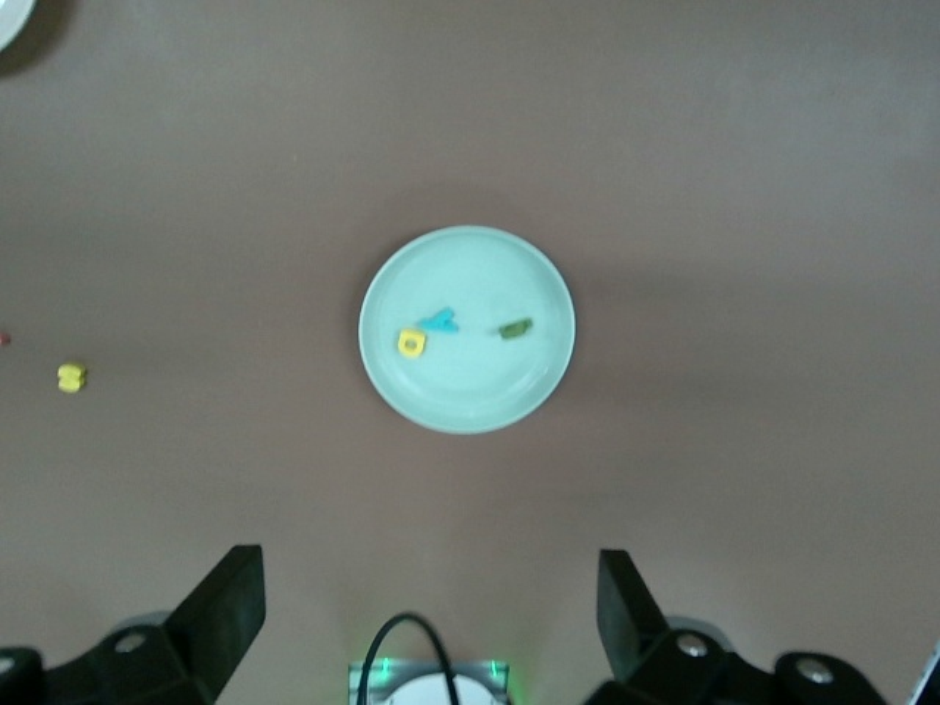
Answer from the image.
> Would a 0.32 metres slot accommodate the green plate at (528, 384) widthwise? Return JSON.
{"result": true}
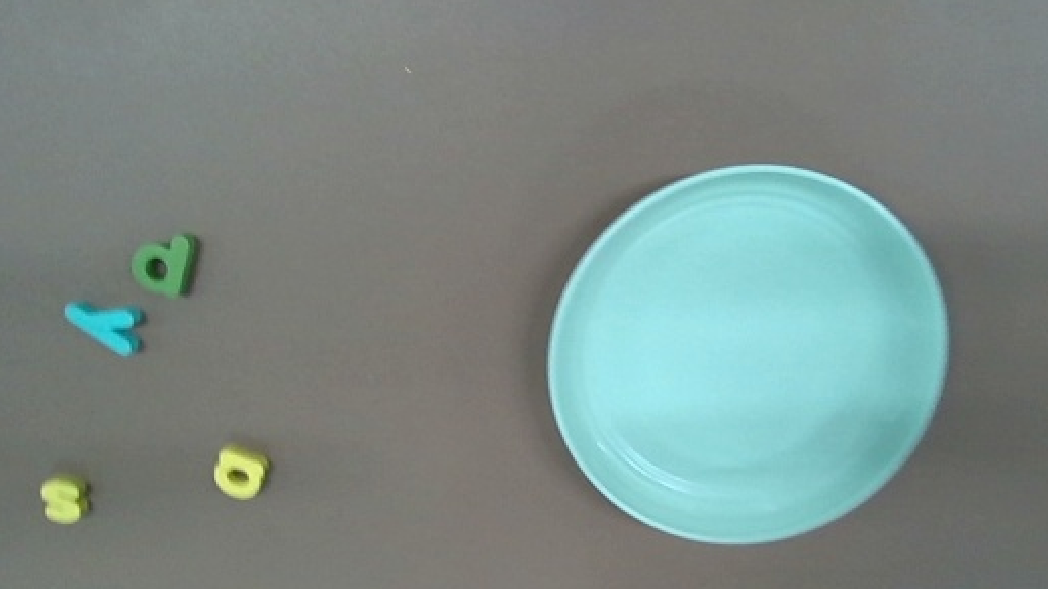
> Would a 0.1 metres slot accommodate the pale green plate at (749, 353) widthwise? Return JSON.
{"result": false}
